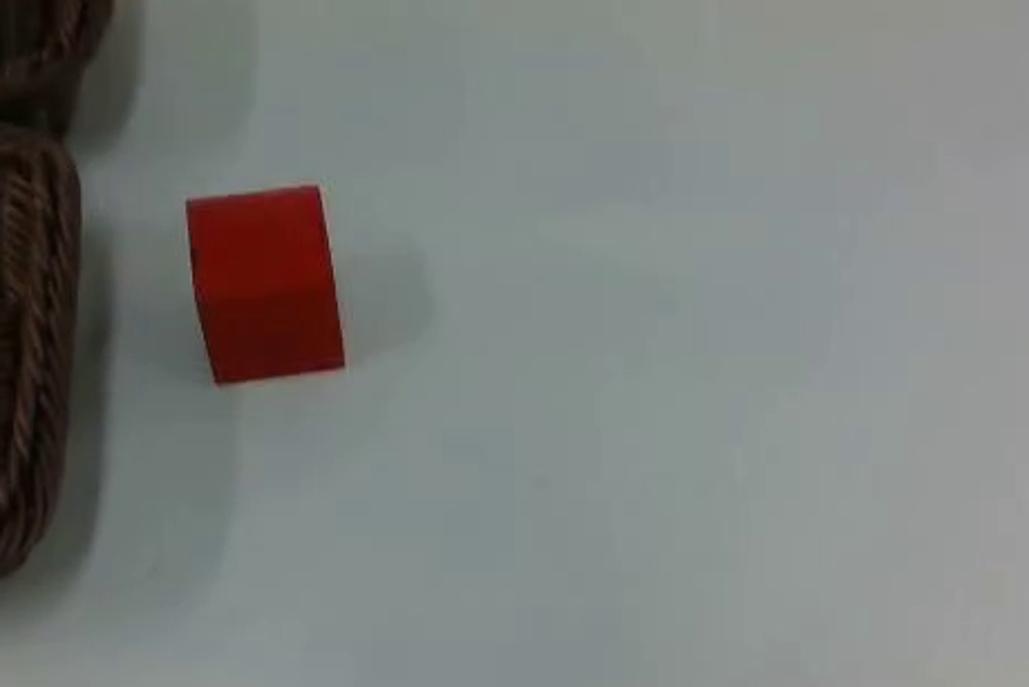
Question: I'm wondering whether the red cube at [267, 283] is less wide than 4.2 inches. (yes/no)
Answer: yes

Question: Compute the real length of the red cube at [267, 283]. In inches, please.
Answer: ~2.6 inches

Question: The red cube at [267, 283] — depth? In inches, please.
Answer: ~18.5 inches

